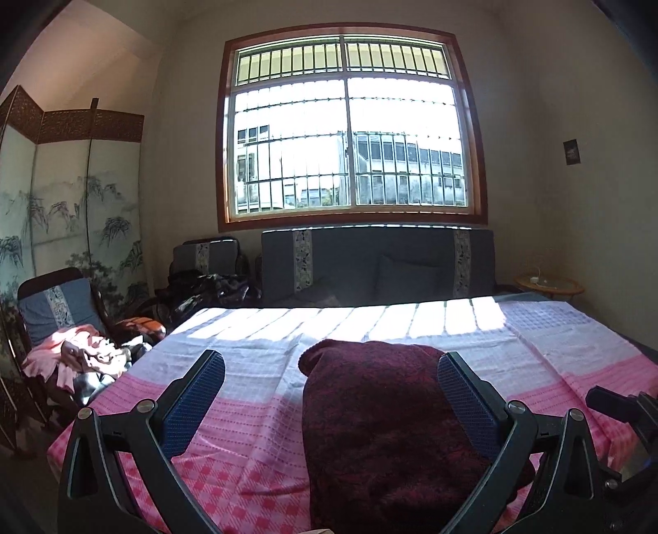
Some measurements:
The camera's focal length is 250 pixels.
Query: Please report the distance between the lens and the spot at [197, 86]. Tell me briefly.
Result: Roughly 4.9 feet.
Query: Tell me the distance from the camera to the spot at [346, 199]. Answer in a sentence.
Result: It's roughly 6.1 feet from the lens.
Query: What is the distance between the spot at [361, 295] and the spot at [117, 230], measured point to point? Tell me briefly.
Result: Roughly 6.2 feet.
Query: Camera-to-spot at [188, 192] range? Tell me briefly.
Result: Depth: 5.6 feet.
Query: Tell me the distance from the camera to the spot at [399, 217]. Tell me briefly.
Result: About 5.5 feet from the camera.
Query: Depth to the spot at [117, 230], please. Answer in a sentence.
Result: I'd say 4.7 feet.
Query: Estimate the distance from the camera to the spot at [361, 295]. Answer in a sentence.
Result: It's roughly 5.1 feet from the lens.
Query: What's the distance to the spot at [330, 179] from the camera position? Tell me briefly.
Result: Close to 6.1 feet.
